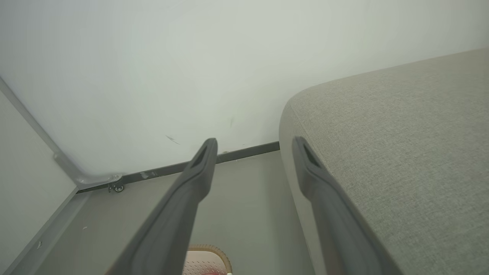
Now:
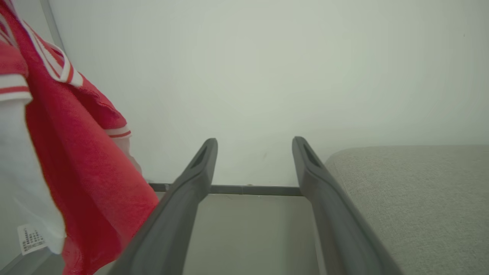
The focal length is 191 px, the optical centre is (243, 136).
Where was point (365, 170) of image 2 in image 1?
[317, 102]
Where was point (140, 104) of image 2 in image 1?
[88, 97]
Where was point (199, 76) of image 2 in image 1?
[142, 51]
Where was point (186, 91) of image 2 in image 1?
[132, 70]
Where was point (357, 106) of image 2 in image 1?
[308, 50]
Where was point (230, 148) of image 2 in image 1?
[196, 120]
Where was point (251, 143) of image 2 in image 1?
[216, 111]
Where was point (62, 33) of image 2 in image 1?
out of view
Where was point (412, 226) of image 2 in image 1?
[357, 135]
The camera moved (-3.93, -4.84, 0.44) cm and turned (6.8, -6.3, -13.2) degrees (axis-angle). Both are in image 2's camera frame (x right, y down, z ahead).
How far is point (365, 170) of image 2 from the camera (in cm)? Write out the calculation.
Same point in image 1: (317, 102)
Lens distortion: small
With the camera's turn undone = (317, 102) rotated by (-6.8, 6.3, 13.2) degrees = (345, 145)
Parallax in y = 145 - 170 = -25 px
Pixels from centre = 145 - 136 = 9 px
Depth = (focal length * move down - pixels from centre * move ahead) / parallax = (191 * (-4.84) - 9 * 0.44) / (-25) = (-924.44 - 3.96) / (-25) = -928.4 / (-25) = 37.1 cm
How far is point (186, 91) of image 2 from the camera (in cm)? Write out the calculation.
Same point in image 1: (132, 70)
Lens distortion: small
With the camera's turn undone = (132, 70) rotated by (-6.8, 6.3, 13.2) degrees = (176, 78)
Parallax in y = 78 - 91 = -13 px
Pixels from centre = 78 - 136 = -58 px
Depth = (focal length * move down - pixels from centre * move ahead) / parallax = (191 * (-4.84) - (-58) * 0.44) / (-13) = (-924.44 - (-25.52)) / (-13) = -898.92 / (-13) = 69.1 cm
